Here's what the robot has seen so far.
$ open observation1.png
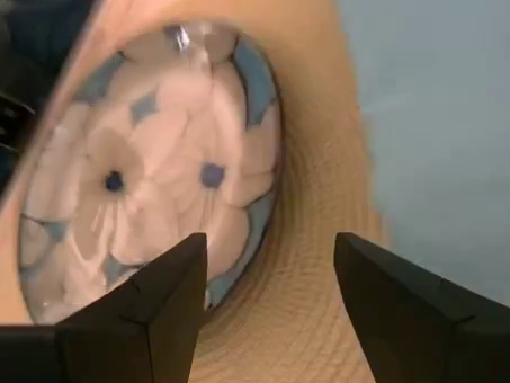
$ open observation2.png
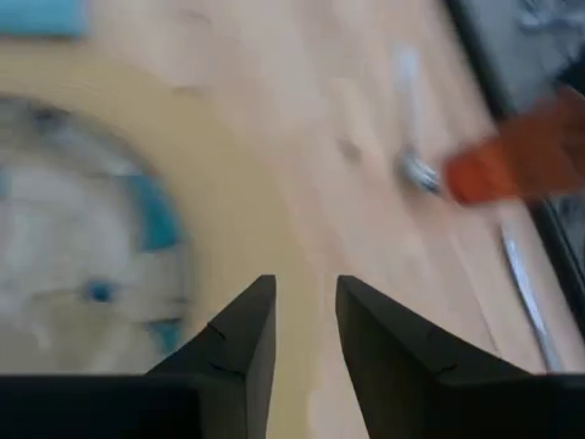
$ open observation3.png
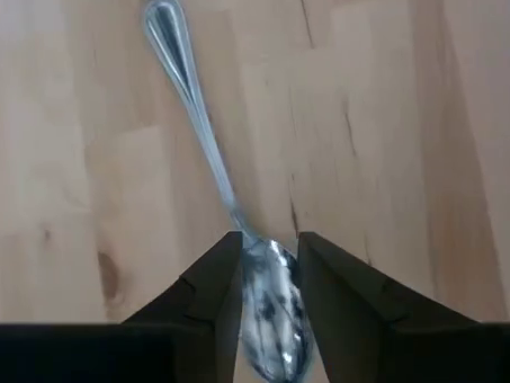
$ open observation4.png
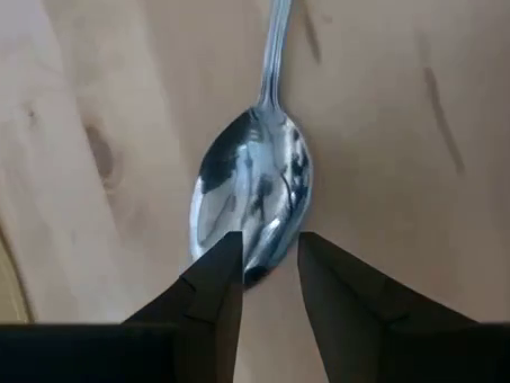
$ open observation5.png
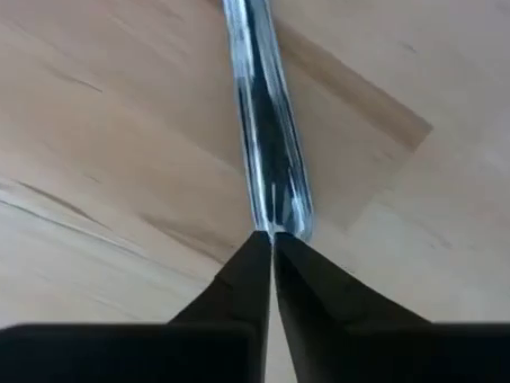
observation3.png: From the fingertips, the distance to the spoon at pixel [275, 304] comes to 4.7 cm.
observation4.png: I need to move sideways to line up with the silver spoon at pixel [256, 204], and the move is 0.4 cm to the left.
